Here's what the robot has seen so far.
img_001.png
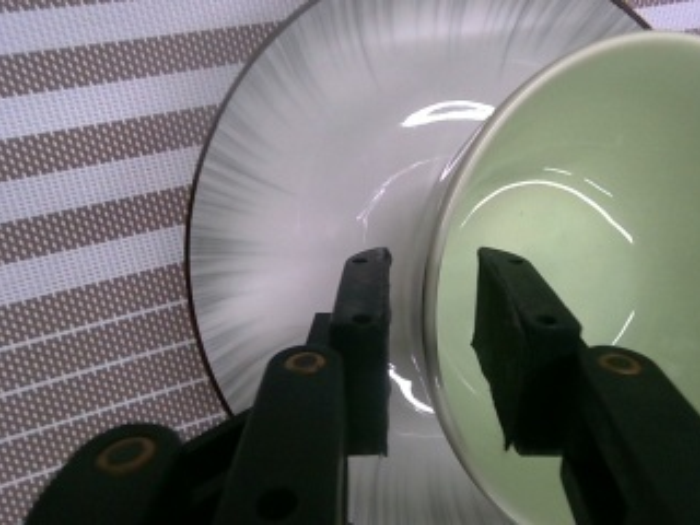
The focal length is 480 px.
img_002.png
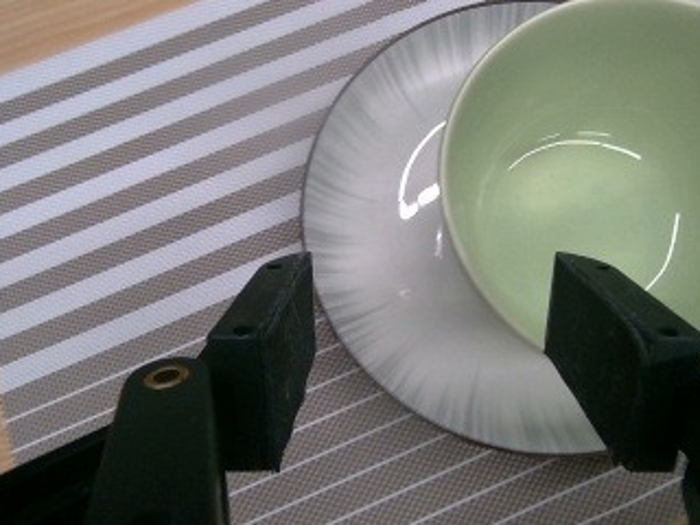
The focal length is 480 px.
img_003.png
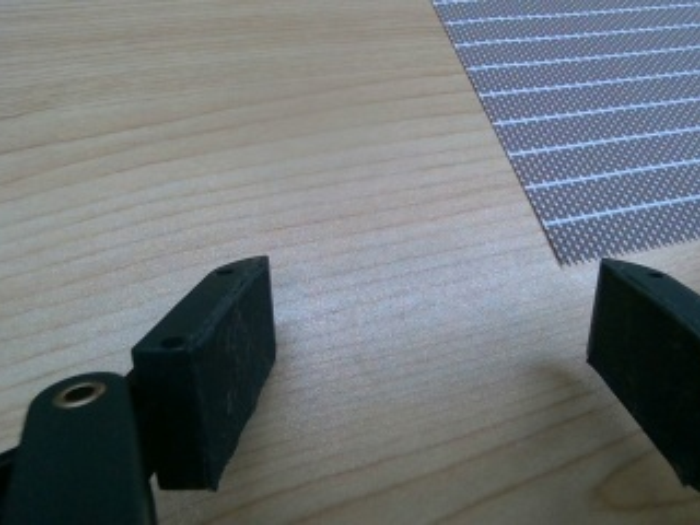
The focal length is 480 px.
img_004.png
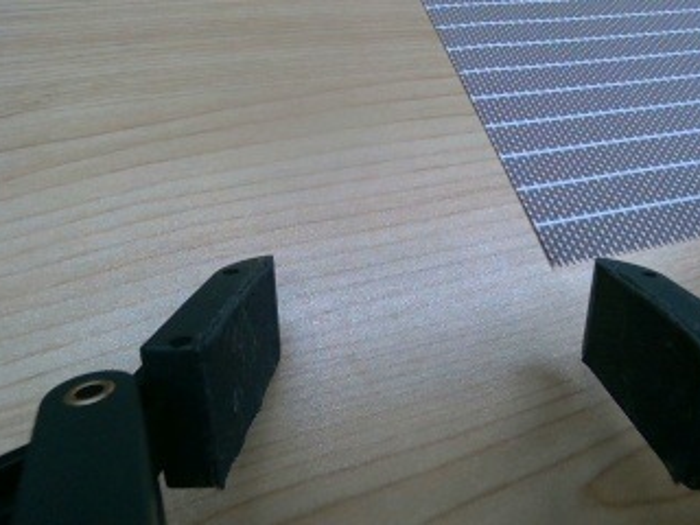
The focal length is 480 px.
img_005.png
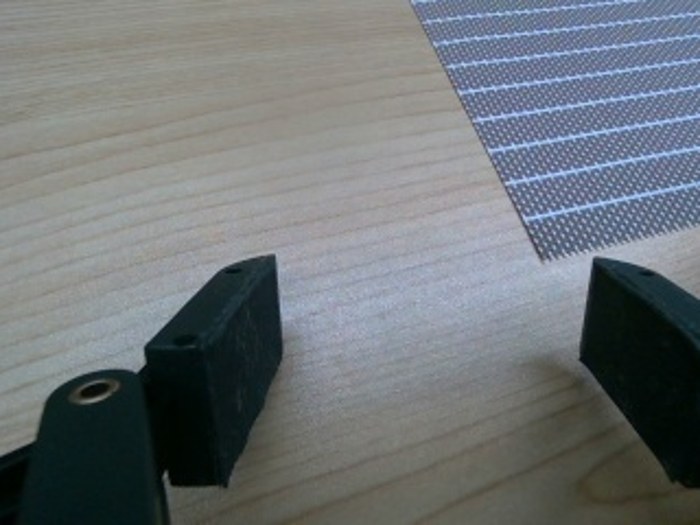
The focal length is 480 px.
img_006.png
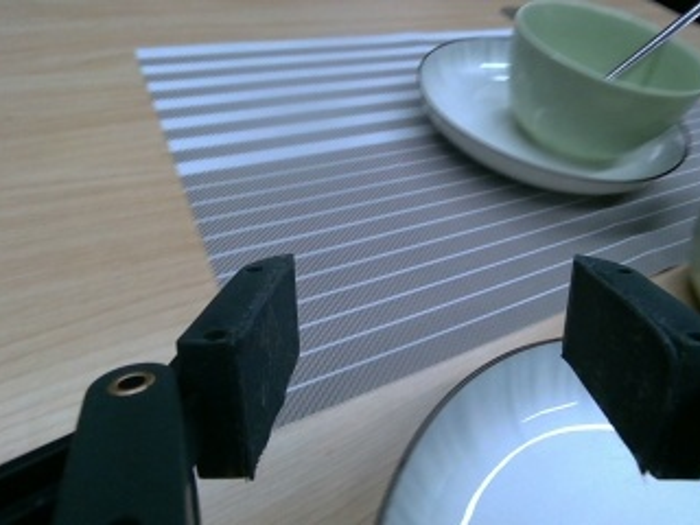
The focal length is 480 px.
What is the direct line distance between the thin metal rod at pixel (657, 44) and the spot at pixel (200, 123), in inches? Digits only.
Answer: 11.9
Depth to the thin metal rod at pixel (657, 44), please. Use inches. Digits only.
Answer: 11.7
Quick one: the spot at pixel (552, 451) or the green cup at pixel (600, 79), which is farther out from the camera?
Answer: green cup at pixel (600, 79)
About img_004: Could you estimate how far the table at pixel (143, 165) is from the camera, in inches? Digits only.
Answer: 5.2
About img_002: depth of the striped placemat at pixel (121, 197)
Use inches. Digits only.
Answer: 9.0
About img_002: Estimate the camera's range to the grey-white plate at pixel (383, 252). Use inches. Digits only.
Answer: 7.9
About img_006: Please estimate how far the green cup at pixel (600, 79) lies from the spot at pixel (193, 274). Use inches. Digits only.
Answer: 8.8
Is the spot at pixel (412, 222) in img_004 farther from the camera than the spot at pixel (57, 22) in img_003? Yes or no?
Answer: no
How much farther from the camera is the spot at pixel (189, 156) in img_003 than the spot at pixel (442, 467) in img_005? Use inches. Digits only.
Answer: 1.5
